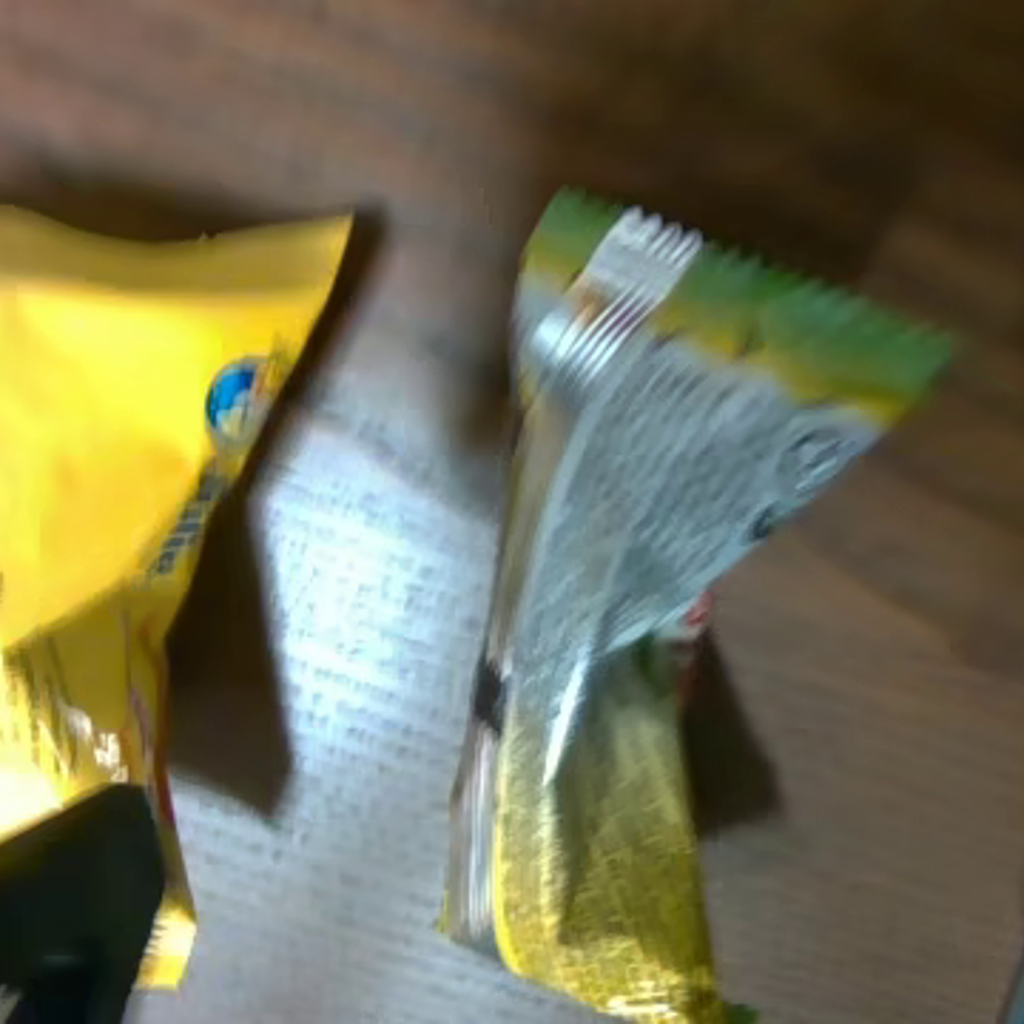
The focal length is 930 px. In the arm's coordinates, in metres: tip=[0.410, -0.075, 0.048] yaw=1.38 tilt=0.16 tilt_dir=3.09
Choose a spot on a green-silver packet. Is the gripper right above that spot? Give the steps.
Green-silver packet: at (630, 595)
Where the gripper would land: (591, 721)
Offset right in the picture: about 0.005 m
Offset up in the picture: about 0.018 m
Picture right, in the arm's axes = (cos(yaw), sin(yaw)) = (cos(1.38), sin(1.38)) = (0.190, 0.982)
Picture up, in the arm's axes = (-sin(yaw), cos(yaw)) = (-0.982, 0.190)
Move = offset right * picture right + offset up * picture up = 0.005 * (0.190, 0.982) + 0.018 * (-0.982, 0.190) = (-0.017, 0.008) m
New position = tip + move = (0.410, -0.075) + (-0.017, 0.008) = (0.393, -0.067) m
Distance to move = sqrt((-0.017)^2 + 0.008^2) = 0.019 m
Lined up (within 0.02 m)? 0.019 < 0.02, so yes
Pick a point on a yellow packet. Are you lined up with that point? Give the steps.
Yellow packet: at (35, 541)
Where the gripper would land: (591, 721)
Offset right in the picture: about -0.068 m
Offset up in the picture: about 0.022 m
Picture right, in the arm's axes = (cos(yaw), sin(yaw)) = (cos(1.38), sin(1.38)) = (0.190, 0.982)
Picture up, in the arm's axes = (-sin(yaw), cos(yaw)) = (-0.982, 0.190)
Move = offset right * picture right + offset up * picture up = -0.068 * (0.190, 0.982) + 0.022 * (-0.982, 0.190) = (-0.035, -0.063) m
New position = tip + move = (0.410, -0.075) + (-0.035, -0.063) = (0.375, -0.138) m
Distance to move = sqrt((-0.035)^2 + (-0.063)^2) = 0.072 m
Lined up (within 0.02 m)? 0.072 >= 0.02, so no
